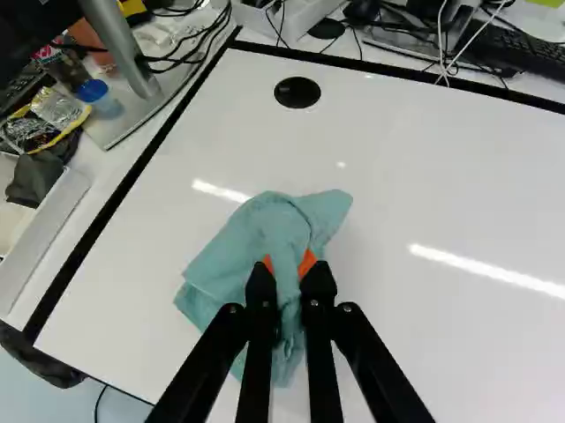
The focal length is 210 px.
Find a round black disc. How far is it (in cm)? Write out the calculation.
Pixel: (297, 92)
Edge pixels: (274, 92), (320, 92)
Apparent size = 320 − 274 = 46 px
Actual size ≈ 8.9 cm
Depth = focal length × actual size ÷ apparent size = 210 × 8.9 ÷ 46 = 40.6 cm
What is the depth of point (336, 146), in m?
0.351
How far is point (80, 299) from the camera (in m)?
0.256
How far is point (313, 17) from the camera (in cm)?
45.9
